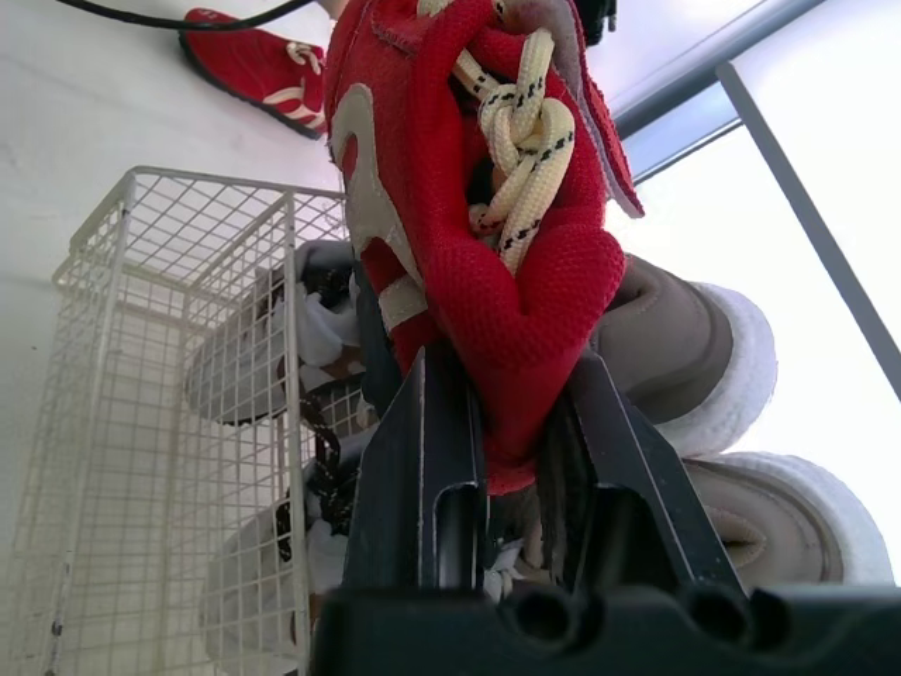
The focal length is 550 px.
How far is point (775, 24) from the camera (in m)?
0.921
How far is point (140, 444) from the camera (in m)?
0.310
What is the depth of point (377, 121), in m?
0.095
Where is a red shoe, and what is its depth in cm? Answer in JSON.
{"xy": [271, 71], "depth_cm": 48.9}
